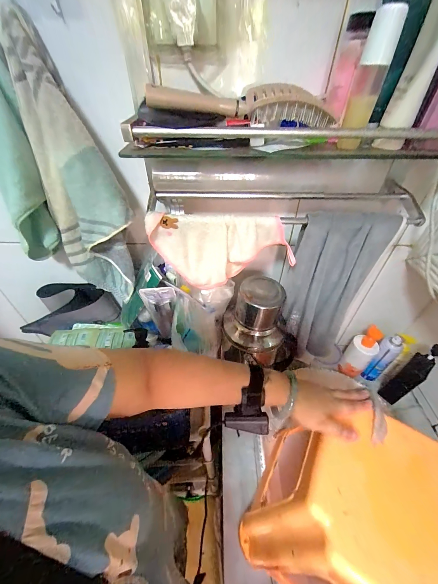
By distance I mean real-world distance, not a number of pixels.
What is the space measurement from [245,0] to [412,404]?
1.001 meters

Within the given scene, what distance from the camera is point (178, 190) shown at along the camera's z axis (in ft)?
1.405

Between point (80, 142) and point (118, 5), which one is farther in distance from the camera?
point (80, 142)

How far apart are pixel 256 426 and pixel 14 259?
0.663 meters

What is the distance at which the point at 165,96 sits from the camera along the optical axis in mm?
308

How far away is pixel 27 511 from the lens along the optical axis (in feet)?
0.569

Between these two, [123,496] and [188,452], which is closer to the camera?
[123,496]

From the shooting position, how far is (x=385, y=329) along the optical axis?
0.773 meters

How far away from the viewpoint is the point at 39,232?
473mm

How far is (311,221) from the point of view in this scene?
1.320ft

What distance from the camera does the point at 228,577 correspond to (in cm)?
48.2

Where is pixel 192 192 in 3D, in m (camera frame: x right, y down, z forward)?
(-0.047, -0.178, 0.431)

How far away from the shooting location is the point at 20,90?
339 mm

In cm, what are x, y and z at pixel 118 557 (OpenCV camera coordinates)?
(-9.1, 24.1, 21.7)

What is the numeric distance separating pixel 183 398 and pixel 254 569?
1.446 feet

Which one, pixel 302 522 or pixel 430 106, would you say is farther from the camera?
pixel 302 522

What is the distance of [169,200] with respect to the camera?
17.31 inches

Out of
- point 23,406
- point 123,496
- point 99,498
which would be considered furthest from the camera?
point 123,496

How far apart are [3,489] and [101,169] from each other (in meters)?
0.404

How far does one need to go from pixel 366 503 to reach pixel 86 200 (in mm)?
617

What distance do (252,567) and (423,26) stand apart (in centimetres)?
89.1

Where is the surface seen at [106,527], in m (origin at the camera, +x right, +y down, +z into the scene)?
(-0.102, 0.215, 0.218)

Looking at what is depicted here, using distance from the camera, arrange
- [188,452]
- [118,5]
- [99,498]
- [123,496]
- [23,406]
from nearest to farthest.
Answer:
[23,406]
[99,498]
[123,496]
[118,5]
[188,452]
